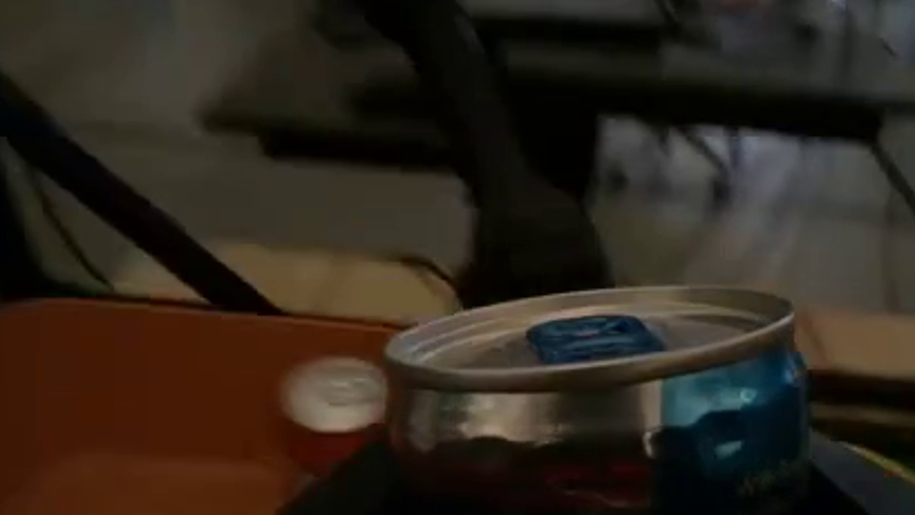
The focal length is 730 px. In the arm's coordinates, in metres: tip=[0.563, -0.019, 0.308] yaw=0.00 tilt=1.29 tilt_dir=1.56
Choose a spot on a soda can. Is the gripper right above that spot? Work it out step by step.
Soda can: pixel (602, 442)
Where the gripper would land: (582, 453)
Offset right in the picture ≈ -0.003 m
Offset up in the picture ≈ -0.025 m
Picture right, in the arm's axes = (cos(yaw), sin(yaw)) = (cos(0.00), sin(0.00)) = (1.000, 0.000)
Picture up, in the arm's axes = (-sin(yaw), cos(yaw)) = (0.000, 1.000)
Move = offset right * picture right + offset up * picture up = -0.003 * (1.000, 0.000) + (-0.025) * (0.000, 1.000) = (-0.003, -0.025) m
New position = tip + move = (0.563, -0.019) + (-0.003, -0.025) = (0.560, -0.044) m
Distance to move = sqrt((-0.003)^2 + (-0.025)^2) = 0.025 m
Lined up (within 0.02 m)? 0.025 >= 0.02, so no
